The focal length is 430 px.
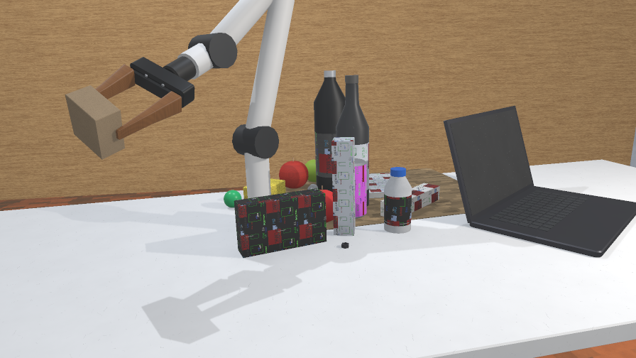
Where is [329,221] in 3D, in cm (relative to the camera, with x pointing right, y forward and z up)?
(2.5, 91.4, -8.9)

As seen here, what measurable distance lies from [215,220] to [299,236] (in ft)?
0.828

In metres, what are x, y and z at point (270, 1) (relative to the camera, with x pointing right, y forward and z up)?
(-0.092, 0.834, 0.340)

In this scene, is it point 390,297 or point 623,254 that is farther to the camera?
point 623,254

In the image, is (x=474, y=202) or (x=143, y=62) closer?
(x=143, y=62)

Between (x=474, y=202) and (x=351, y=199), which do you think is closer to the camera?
(x=351, y=199)

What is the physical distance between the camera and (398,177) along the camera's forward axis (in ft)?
2.765

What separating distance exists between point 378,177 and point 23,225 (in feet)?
2.861

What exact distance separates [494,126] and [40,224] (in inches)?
41.67

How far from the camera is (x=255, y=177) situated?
0.854 metres

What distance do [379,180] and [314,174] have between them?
0.596 ft

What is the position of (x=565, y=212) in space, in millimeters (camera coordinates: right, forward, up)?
(518, 909, -69)

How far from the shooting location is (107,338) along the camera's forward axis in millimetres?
549

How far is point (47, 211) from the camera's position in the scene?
3.504 ft

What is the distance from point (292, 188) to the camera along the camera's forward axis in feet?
3.878

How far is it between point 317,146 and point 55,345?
0.739m

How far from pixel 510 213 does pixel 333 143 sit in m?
0.415

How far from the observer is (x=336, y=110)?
1.093 metres

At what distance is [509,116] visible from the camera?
42.00 inches

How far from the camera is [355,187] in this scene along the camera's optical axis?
3.028 feet

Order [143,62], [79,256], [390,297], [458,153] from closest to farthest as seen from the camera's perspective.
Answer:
[390,297] < [143,62] < [79,256] < [458,153]

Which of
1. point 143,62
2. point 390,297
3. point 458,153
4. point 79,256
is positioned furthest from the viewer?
point 458,153

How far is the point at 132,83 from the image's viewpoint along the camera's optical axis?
0.715 m
